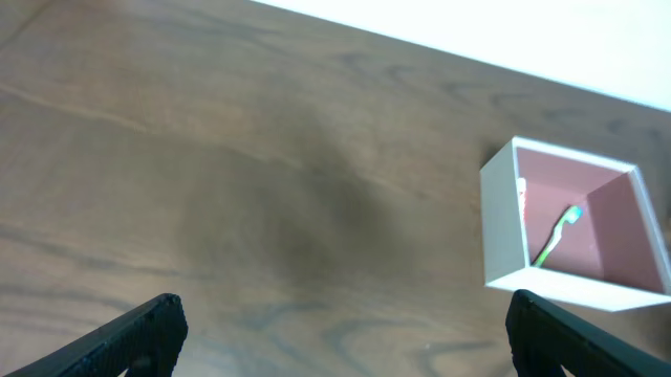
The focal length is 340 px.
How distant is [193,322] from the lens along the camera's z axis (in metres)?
0.387

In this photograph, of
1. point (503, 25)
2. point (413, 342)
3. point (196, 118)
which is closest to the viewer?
point (413, 342)

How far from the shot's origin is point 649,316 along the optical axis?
1.546 ft

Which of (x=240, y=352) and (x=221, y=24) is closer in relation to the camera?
(x=240, y=352)

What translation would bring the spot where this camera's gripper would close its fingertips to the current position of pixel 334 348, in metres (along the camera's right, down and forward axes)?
(-0.003, 0.152, 0.301)

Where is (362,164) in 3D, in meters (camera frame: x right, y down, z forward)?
(0.036, -0.037, 0.521)

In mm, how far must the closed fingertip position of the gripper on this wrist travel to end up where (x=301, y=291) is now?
341

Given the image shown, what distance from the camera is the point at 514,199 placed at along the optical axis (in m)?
0.430

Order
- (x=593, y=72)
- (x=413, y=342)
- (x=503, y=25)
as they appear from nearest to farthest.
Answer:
1. (x=413, y=342)
2. (x=503, y=25)
3. (x=593, y=72)

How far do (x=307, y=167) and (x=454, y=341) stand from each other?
0.998 ft

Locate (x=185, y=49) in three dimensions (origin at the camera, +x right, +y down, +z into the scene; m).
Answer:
(-0.264, -0.240, 0.581)

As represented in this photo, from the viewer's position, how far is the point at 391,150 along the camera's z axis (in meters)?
0.543

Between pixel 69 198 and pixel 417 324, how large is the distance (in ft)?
1.544

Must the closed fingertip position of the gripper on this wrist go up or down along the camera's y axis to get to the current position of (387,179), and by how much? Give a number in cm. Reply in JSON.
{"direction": "up", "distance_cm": 4.8}

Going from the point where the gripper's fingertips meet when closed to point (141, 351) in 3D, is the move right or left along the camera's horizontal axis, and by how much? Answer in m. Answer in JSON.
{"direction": "left", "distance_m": 0.044}

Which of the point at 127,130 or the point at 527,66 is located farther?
the point at 527,66

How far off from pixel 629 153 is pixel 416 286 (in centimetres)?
50.3

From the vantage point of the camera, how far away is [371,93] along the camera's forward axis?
0.594m

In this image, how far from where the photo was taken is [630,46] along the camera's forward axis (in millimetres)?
603

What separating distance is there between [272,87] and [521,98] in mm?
466

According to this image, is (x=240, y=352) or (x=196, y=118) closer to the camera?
(x=240, y=352)

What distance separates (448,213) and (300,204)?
217 millimetres

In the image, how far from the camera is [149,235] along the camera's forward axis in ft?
1.395

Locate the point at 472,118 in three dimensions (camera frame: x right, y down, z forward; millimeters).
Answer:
(237, -125, 602)

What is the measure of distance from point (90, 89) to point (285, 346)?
1.569ft

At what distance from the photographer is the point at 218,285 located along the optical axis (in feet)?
1.344

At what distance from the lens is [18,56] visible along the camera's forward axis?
52.6 cm
